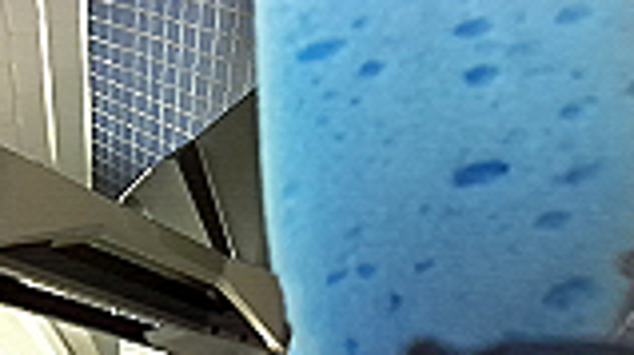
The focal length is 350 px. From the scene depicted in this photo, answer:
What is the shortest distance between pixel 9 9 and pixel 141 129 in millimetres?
405

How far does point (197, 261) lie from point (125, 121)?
86.1 centimetres

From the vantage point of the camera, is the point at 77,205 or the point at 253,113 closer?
the point at 77,205

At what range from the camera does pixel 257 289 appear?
0.346 meters

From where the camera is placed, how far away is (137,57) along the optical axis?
36.09 inches

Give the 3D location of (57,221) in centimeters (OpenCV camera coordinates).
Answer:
(-18.7, 3.2, 24.7)

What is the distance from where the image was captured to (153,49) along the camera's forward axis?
88.0 centimetres

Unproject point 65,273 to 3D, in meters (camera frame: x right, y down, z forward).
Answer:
(-0.177, 0.068, 0.242)

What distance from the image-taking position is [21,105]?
3.075 feet

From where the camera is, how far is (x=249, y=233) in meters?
0.509

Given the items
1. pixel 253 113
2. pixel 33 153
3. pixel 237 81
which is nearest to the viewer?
pixel 253 113

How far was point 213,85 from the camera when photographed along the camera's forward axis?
81.8 centimetres

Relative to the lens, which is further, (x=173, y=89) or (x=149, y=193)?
(x=173, y=89)

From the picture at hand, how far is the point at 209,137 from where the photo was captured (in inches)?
21.95

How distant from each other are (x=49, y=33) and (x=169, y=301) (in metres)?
1.013

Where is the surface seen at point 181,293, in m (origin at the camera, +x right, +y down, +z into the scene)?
(-0.126, 0.108, 0.322)

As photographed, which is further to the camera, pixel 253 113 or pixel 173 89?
pixel 173 89

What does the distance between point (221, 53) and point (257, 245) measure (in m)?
0.486

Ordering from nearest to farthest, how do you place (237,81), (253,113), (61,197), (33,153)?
(61,197)
(253,113)
(237,81)
(33,153)

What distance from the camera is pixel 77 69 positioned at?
1.031 metres

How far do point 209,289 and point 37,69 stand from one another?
98.6 centimetres

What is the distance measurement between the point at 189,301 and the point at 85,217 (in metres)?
0.119

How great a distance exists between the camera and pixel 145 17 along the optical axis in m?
0.862
